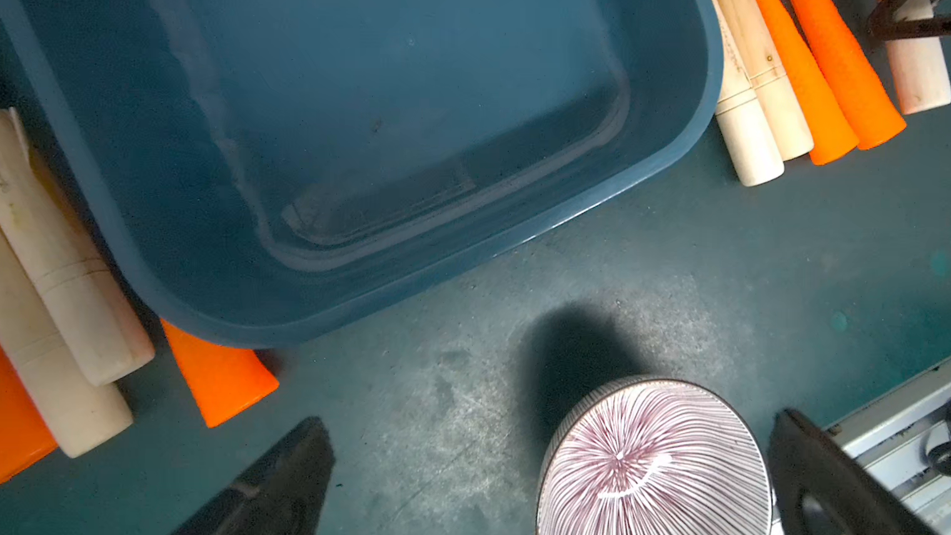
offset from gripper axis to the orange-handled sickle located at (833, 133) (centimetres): right 18.0 and up 1.5
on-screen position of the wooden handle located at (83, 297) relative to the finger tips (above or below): above
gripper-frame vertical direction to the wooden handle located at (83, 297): down
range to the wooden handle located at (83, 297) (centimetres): 18.7
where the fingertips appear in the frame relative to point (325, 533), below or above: above
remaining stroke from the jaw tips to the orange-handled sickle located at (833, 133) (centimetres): 18.3
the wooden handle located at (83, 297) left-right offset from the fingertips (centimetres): left 20.2
